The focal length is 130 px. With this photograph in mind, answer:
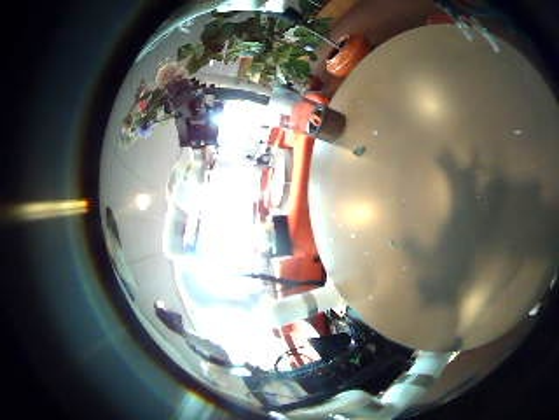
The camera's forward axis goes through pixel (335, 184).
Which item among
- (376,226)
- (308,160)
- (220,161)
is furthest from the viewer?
(220,161)

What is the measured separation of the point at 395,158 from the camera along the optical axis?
0.879 feet

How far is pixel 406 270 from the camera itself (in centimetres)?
21.6

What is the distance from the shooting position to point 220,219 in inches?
141.16

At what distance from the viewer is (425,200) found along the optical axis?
211mm

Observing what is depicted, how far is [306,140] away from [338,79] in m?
1.776

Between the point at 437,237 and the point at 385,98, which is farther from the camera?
the point at 385,98

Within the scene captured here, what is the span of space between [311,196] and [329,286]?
0.387 metres

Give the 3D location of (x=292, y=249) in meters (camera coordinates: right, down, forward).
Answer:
(-0.369, 0.550, 1.019)

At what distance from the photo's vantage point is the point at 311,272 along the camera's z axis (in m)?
1.542

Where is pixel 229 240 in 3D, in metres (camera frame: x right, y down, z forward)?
(-3.667, 1.923, 3.508)

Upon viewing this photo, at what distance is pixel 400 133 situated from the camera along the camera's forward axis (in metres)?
0.260

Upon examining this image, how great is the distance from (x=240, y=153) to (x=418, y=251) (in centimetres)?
565.5

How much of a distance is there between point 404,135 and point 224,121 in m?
5.476

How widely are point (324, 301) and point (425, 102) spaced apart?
0.667m

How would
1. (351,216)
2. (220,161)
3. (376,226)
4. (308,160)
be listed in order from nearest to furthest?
1. (376,226)
2. (351,216)
3. (308,160)
4. (220,161)

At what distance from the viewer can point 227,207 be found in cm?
395.9

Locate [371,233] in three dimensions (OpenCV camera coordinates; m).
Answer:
(0.085, 0.117, 0.299)

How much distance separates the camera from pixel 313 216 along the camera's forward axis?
531mm

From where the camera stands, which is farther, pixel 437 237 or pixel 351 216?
pixel 351 216

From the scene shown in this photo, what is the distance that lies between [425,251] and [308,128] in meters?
0.436

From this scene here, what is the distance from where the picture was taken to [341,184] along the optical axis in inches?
16.01

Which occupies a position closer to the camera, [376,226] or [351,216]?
[376,226]
